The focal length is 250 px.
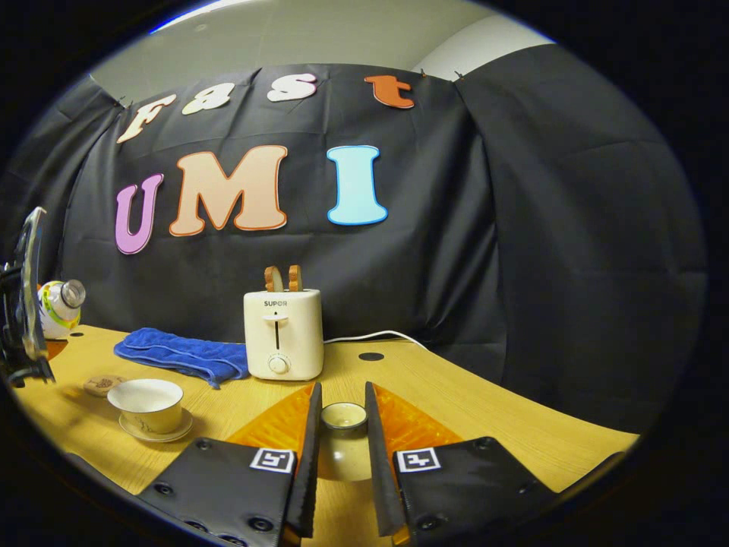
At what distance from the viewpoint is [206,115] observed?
2.067 ft

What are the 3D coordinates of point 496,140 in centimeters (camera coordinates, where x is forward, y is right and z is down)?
(65.2, 47.6, -53.0)

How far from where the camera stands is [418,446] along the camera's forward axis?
0.071 metres

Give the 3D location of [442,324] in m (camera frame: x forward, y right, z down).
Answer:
(0.716, 0.243, 0.175)

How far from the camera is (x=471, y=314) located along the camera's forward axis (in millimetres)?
719

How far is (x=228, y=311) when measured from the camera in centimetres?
67.5

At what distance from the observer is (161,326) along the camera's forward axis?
620 mm

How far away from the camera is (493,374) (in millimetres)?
643

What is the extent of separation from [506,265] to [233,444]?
798mm

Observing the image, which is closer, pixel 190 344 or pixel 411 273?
pixel 190 344

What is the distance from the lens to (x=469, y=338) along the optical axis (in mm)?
713

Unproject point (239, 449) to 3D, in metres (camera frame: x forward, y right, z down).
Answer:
(0.055, -0.042, 0.070)

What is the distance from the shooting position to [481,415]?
0.772 ft

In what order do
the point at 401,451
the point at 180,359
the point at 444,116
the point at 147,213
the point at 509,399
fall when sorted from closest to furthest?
the point at 401,451 → the point at 509,399 → the point at 180,359 → the point at 147,213 → the point at 444,116

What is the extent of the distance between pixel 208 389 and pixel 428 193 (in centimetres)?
79.7

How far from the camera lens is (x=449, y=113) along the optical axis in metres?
0.760

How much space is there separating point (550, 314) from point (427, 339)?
386 mm

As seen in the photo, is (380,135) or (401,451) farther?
(380,135)

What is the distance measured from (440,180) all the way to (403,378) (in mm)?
661

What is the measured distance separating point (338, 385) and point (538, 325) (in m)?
0.555

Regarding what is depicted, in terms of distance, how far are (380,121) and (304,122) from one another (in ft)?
0.919

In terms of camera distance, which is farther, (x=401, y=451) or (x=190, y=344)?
(x=190, y=344)

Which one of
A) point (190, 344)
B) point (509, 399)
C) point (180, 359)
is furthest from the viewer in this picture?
point (190, 344)
